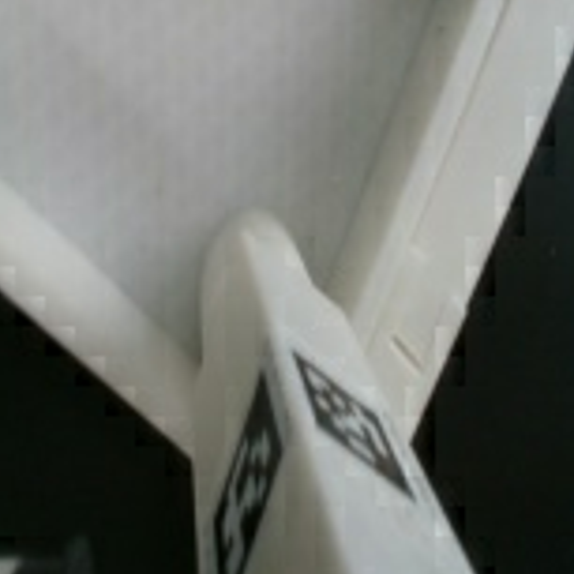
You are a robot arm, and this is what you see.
What's the camera's distance to point (106,275)? Around 17.7 cm.
Are the camera and point (373,328) separated by more than 30 cm? No.
Point (73,264) — depth? Around 17.2 cm.
How far is point (373,328) located from point (294,189)? Around 3.5 cm.
I want to know how far point (65,166) is from the camera. Around 17.1 cm.
depth from camera for point (170,20) Around 16.9 cm.
